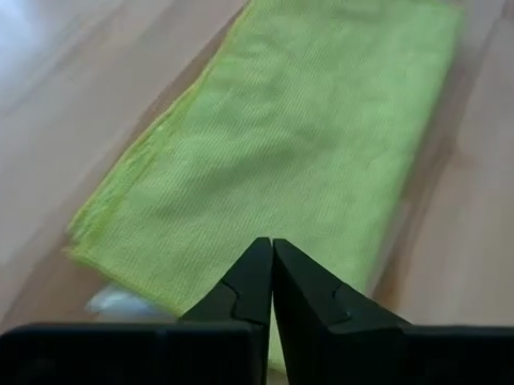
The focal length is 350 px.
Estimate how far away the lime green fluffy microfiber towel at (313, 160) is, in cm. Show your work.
Actual span ≈ 15.6 cm
Edges: (170, 108), (399, 191)
Span in the image = √((399 − 170)² + (191 − 108)²) = 244 px
Distance = focal length × actual span ÷ span in the image = 350 × 15.6 ÷ 244 = 22.4 cm
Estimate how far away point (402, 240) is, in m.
0.207
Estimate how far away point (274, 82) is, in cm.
24.1
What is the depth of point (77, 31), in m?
0.240
